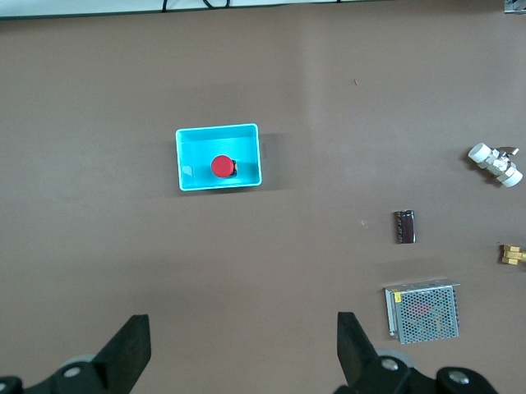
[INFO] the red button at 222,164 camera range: 543mm
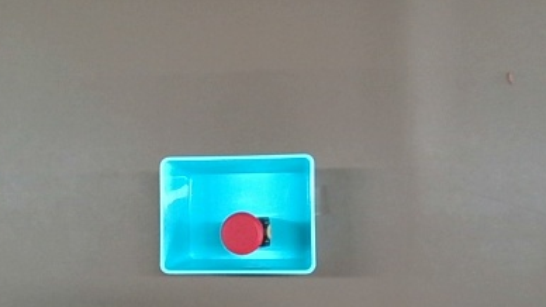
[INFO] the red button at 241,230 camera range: 489mm
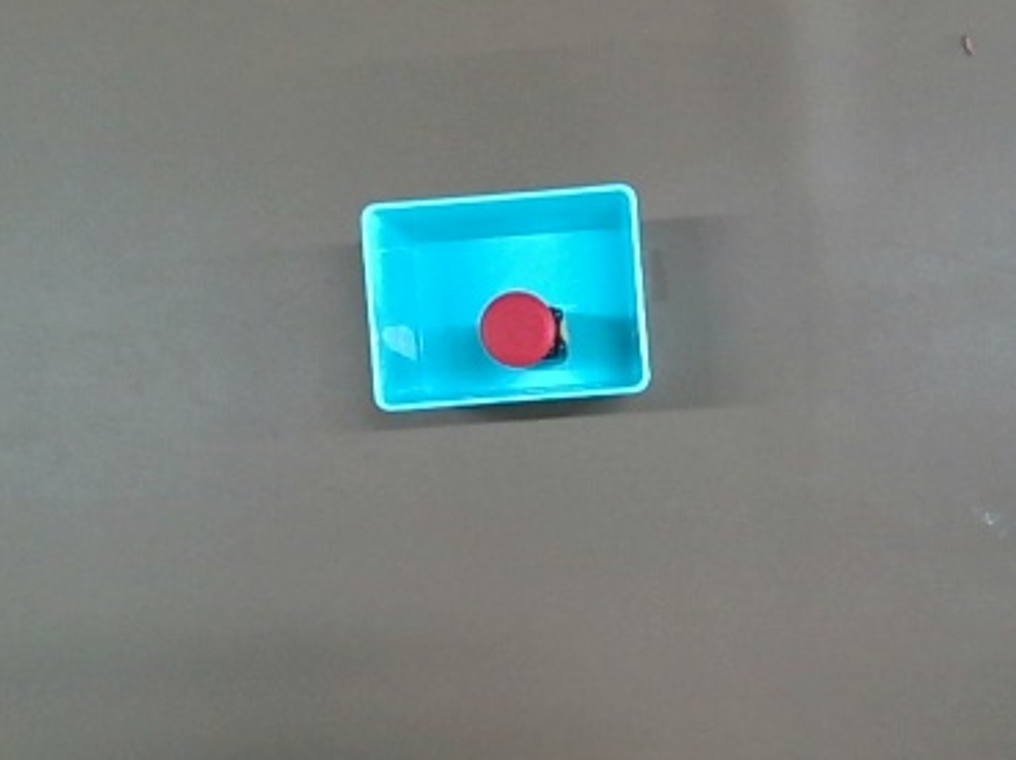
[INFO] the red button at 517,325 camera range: 538mm
